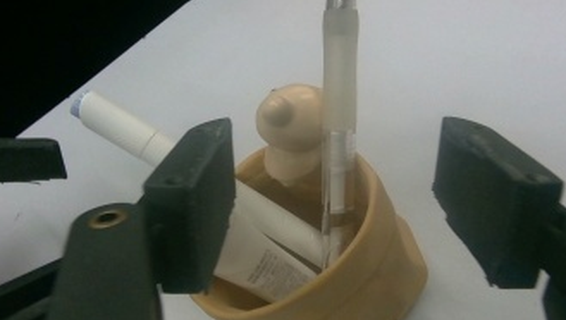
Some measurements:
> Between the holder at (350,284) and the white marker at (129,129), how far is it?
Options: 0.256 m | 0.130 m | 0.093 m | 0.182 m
0.093 m
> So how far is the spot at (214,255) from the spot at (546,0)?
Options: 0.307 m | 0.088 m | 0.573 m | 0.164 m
0.307 m
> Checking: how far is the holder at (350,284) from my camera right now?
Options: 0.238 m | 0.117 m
0.117 m
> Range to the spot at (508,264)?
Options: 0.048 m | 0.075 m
0.075 m
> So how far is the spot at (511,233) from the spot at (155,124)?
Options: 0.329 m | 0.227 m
0.329 m
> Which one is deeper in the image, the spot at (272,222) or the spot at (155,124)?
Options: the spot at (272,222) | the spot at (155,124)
the spot at (155,124)
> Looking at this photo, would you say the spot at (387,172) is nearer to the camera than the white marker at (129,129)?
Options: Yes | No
No
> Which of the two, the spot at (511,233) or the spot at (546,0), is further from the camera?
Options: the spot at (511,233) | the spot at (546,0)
the spot at (546,0)
